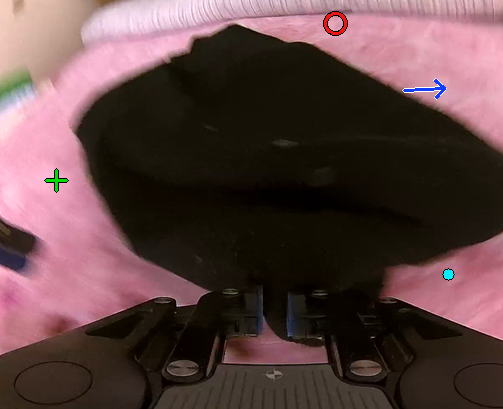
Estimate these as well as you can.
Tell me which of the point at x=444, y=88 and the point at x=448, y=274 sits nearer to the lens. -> The point at x=448, y=274.
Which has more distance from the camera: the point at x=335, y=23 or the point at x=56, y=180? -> The point at x=335, y=23.
